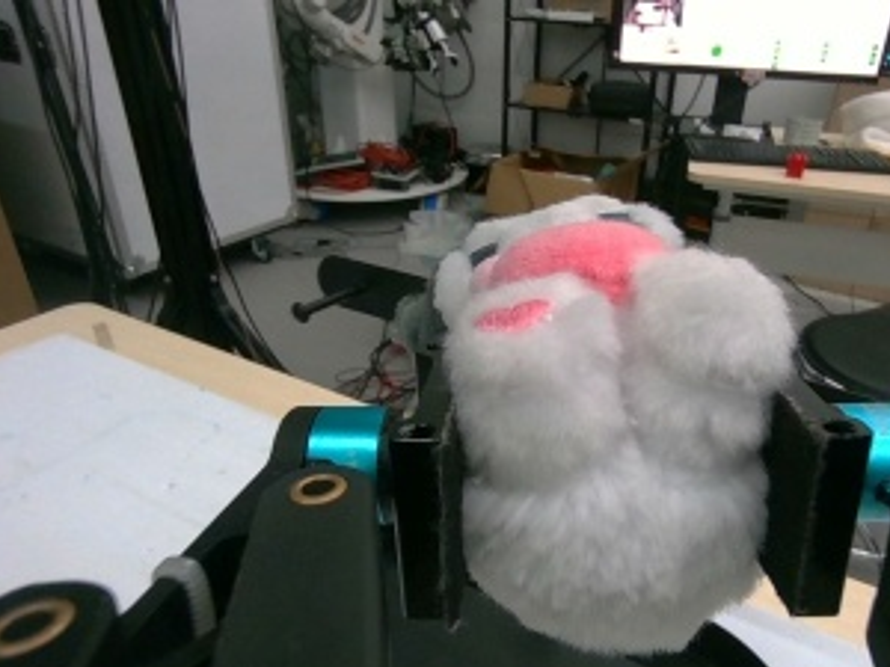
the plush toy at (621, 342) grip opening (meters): 0.041
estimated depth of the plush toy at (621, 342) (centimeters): 8.7
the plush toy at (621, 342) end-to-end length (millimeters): 67
